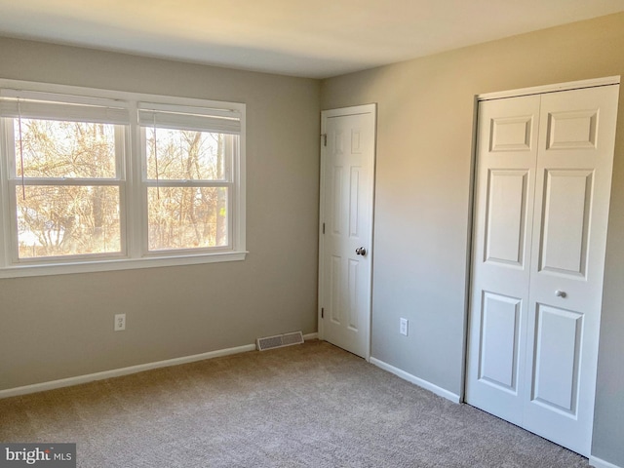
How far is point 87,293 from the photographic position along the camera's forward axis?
347 cm

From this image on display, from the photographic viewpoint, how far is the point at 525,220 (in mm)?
2900

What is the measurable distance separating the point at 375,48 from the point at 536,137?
114cm

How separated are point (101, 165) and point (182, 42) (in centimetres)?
104

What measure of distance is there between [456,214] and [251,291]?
1849 millimetres

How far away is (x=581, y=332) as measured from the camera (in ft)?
8.72

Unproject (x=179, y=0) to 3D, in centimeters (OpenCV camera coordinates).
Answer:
(-63, -111, 236)

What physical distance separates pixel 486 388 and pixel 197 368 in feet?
6.87

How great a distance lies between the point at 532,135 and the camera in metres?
2.82

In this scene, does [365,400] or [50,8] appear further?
[365,400]

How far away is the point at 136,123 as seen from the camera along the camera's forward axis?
3.54 m

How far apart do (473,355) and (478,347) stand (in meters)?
0.07

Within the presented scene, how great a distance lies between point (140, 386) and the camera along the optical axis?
347 centimetres

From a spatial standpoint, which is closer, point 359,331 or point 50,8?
point 50,8

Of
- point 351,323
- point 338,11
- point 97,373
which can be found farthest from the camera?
point 351,323

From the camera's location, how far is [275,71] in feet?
13.2

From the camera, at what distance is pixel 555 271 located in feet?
9.08

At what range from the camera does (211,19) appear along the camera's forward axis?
2656 mm

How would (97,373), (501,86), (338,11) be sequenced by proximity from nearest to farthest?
1. (338,11)
2. (501,86)
3. (97,373)

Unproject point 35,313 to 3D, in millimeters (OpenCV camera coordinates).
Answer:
(-1832, 527, 3299)

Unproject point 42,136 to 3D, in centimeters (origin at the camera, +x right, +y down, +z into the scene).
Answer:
(-177, -64, 327)

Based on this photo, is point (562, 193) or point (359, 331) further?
point (359, 331)

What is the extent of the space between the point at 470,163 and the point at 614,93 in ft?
2.90
